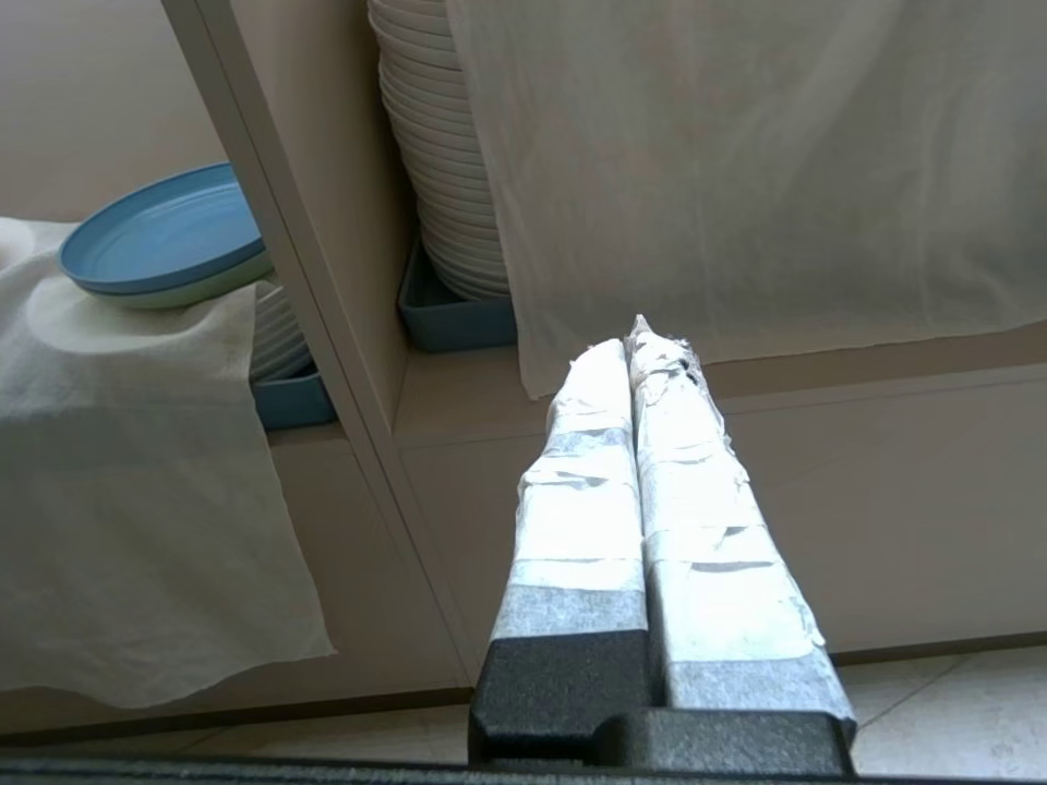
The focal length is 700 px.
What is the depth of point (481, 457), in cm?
49.2
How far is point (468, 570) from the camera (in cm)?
57.6
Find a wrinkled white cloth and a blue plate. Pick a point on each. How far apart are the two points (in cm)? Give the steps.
Wrinkled white cloth: at (91, 568), depth ≈ 51.9 cm
Blue plate: at (172, 232), depth ≈ 56.5 cm
Offset across the image ≈ 26.4 cm
Depth offset = 56.5 - 51.9 = 4.6 cm
Total distance = √(offset across the image² + depth offset²) = √(26.4² + 4.6²) = 26.8 cm
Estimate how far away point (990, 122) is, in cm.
44.1
